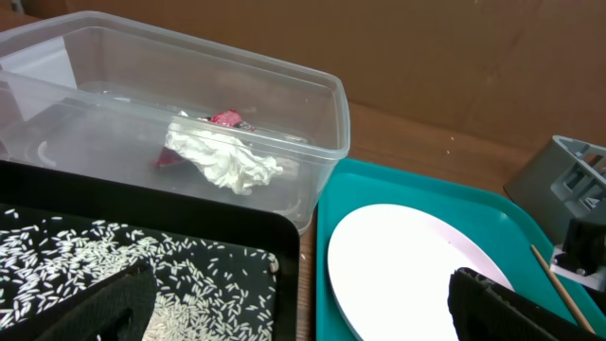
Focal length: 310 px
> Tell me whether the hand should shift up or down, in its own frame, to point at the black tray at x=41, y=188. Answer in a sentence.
For pointing at the black tray at x=41, y=188, the required vertical shift in the end effector's frame is down.
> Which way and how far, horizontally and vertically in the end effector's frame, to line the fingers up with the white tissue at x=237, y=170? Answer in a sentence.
The alignment correction needed for the white tissue at x=237, y=170 in the tool frame is 2.3 inches to the left and 1.9 inches down.
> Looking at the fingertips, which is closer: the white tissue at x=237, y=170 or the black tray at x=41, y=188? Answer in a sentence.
Checking the white tissue at x=237, y=170 against the black tray at x=41, y=188, the one nearer my gripper is the white tissue.
